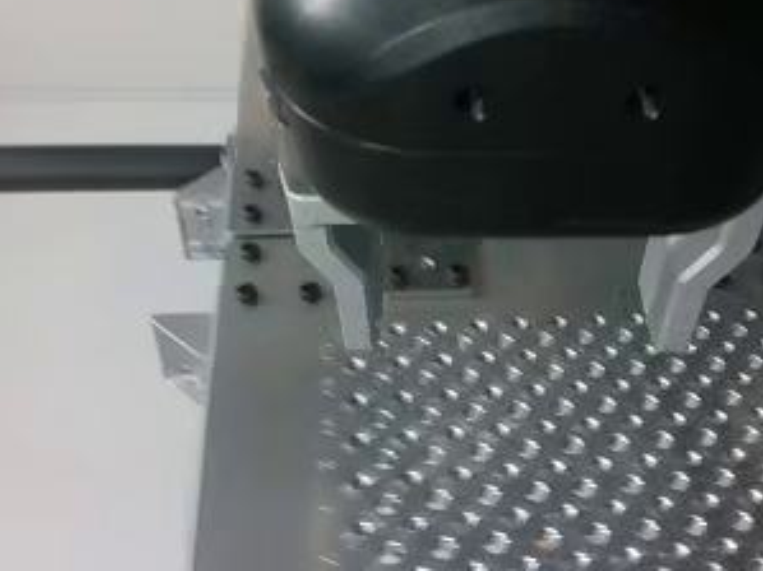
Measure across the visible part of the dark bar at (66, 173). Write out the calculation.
Actual size ~ 2.8 cm
Opposite edges: (66, 146), (66, 189)
Size in pixels = 189 - 146 = 43 px
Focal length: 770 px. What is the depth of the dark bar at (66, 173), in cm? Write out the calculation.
Distance = focal length * actual size / size in pixels = 770 * 2.8 / 43 = 50.1 cm
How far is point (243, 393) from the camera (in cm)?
33.1
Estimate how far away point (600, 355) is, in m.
0.368
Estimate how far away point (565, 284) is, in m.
0.399
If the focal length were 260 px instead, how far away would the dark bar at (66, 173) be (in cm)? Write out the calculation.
Distance = focal length * actual size / size in pixels = 260 * 2.8 / 43 = 16.9 cm
